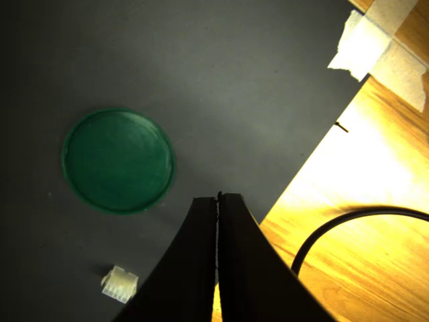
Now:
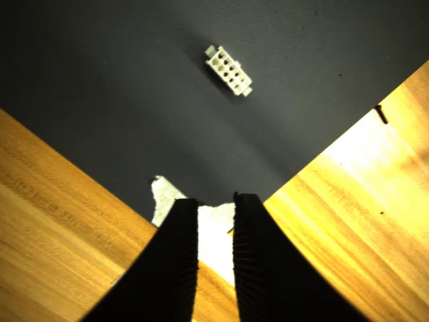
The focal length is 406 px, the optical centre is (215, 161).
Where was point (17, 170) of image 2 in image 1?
out of view
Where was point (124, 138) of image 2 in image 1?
out of view
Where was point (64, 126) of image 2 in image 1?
out of view
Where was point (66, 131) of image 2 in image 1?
out of view
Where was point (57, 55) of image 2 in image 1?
out of view
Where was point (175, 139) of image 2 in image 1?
out of view
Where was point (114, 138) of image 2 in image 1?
out of view
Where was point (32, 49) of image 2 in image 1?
out of view
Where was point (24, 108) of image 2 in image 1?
out of view
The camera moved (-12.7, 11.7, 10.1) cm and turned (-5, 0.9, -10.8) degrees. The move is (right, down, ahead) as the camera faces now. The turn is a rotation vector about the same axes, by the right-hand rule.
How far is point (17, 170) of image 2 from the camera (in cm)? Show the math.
Same point in image 1: out of view, so can't triangulate
Depth ≈ 23.9 cm
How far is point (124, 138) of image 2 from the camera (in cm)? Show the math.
Same point in image 1: out of view, so can't triangulate
Depth ≈ 23.7 cm
